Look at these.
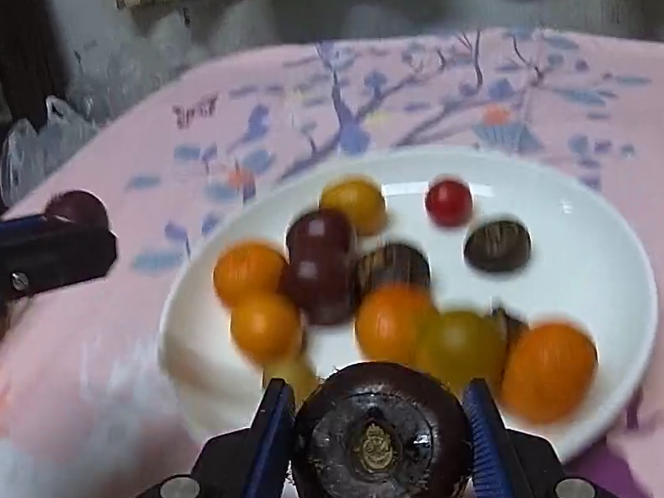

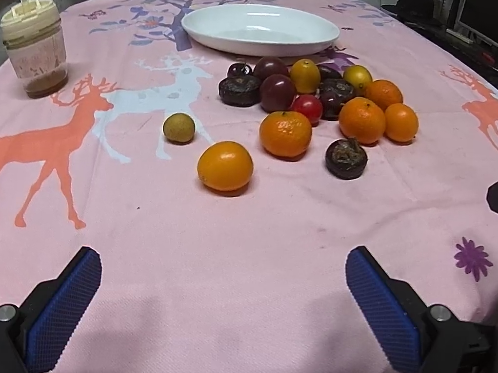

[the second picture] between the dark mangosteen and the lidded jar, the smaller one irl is the dark mangosteen.
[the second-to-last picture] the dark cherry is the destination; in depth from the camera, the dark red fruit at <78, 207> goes farther
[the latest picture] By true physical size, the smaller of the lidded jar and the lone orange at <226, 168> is the lone orange.
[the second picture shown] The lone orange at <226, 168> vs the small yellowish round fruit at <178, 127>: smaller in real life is the small yellowish round fruit.
